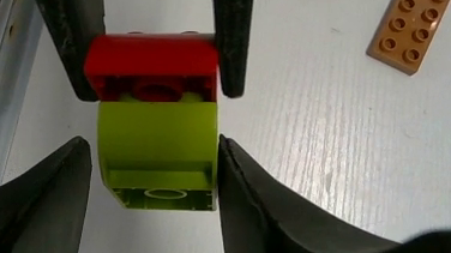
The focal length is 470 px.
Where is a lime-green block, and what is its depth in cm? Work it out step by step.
Location: (157, 146)
Edge pixels: (98, 155), (216, 155)
Apparent size = 216 - 98 = 118 px
Physical size ~ 3.1 cm
Distance = focal length * physical size / apparent size = 470 * 3.1 / 118 = 12.3 cm
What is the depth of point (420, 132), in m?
0.301
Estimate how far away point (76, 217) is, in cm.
13.2
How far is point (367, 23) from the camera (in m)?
0.322
